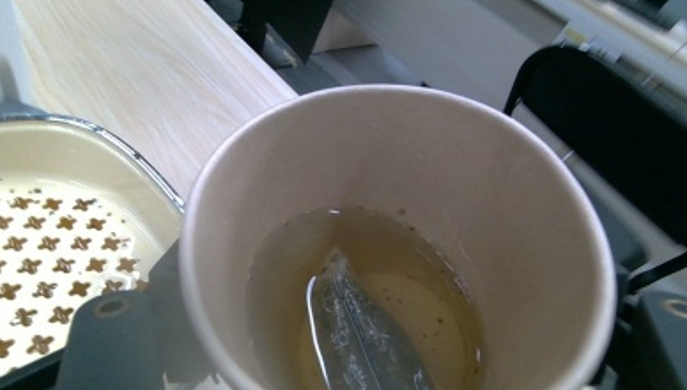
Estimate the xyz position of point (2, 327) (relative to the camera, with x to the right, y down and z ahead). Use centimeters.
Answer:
(-11.9, 4.6, 12.9)

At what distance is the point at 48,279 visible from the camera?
0.472ft

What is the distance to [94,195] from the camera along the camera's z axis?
0.564 ft

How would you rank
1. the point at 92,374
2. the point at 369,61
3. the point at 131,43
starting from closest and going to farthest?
1. the point at 92,374
2. the point at 131,43
3. the point at 369,61

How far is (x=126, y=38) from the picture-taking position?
17.05 inches

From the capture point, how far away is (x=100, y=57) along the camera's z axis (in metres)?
0.397

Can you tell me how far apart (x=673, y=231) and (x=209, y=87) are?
2.555 ft

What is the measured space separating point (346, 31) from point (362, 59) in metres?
0.167

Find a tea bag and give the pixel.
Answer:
(369,343)

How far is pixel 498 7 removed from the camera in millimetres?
1349

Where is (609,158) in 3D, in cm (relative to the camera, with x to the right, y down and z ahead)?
(49.2, -6.7, 72.2)

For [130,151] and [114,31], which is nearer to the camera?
[130,151]

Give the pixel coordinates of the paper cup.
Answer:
[401,256]

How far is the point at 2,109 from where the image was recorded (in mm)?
276

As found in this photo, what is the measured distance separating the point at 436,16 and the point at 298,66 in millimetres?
650

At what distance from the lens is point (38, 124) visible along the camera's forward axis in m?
0.160

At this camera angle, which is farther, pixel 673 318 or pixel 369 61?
pixel 369 61

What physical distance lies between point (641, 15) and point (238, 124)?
126.6 cm

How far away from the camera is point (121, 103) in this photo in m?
0.362
